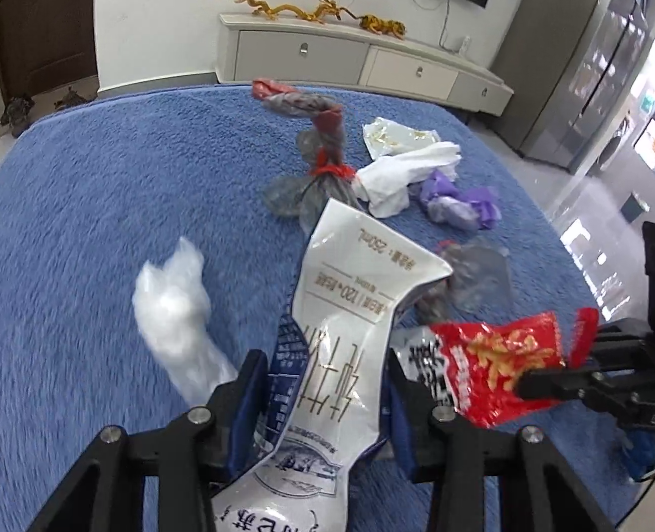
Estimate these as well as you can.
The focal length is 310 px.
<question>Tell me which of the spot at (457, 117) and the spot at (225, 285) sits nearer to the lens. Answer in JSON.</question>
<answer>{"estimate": "spot at (225, 285)"}</answer>
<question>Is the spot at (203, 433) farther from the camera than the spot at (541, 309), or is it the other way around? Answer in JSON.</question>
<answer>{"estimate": "spot at (541, 309)"}</answer>
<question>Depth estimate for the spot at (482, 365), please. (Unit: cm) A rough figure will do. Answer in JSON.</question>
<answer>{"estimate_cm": 13}</answer>
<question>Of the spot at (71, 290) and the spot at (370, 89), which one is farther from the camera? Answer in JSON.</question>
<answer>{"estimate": "spot at (370, 89)"}</answer>
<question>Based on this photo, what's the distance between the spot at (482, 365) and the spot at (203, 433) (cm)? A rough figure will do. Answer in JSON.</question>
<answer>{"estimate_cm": 13}</answer>
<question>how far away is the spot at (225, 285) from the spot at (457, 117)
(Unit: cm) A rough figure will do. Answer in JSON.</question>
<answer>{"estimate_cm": 207}</answer>
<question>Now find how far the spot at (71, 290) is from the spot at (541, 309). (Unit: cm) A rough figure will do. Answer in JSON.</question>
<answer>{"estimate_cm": 34}</answer>
